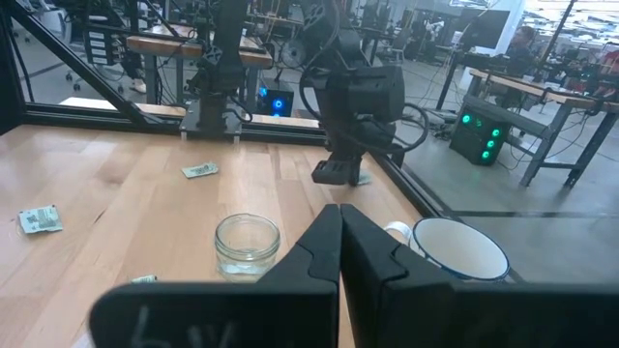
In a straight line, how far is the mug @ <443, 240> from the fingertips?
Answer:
around 243 mm
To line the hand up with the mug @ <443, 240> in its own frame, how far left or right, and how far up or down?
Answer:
right: 122 mm / down: 117 mm
